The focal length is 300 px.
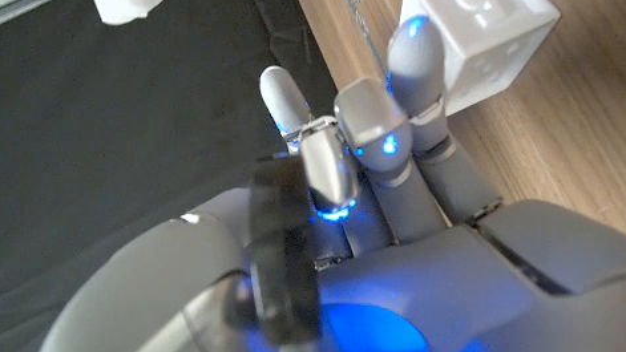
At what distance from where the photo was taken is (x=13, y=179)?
0.668 meters

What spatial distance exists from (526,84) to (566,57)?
0.029 meters

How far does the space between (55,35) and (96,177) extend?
366mm

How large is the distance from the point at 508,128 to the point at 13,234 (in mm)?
868

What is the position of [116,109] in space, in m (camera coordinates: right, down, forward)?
(-0.431, -0.135, 0.684)

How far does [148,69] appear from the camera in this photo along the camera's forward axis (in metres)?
0.701

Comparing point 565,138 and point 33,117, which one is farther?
point 33,117

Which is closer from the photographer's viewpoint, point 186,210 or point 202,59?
point 186,210

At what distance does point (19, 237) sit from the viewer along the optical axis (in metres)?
0.636

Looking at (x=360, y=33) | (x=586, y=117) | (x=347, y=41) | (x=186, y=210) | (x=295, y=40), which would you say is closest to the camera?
(x=586, y=117)

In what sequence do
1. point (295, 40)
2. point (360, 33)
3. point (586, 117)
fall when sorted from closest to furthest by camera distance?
1. point (586, 117)
2. point (360, 33)
3. point (295, 40)

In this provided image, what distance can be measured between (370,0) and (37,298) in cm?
75.8

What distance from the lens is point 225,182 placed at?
620 mm

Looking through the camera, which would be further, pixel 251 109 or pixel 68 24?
pixel 68 24

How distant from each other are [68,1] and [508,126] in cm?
100.0

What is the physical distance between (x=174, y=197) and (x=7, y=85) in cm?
49.0

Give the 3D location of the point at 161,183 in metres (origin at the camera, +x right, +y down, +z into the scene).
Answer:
(-0.309, 0.015, 0.632)

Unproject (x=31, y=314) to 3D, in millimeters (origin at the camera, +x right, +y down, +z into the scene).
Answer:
(-527, 239, 596)

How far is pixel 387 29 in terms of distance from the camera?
311mm

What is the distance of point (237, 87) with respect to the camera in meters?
0.669

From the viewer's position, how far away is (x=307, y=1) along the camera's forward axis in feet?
1.962

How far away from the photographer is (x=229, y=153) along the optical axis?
63.4 cm

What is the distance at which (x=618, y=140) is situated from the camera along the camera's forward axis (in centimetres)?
12.7
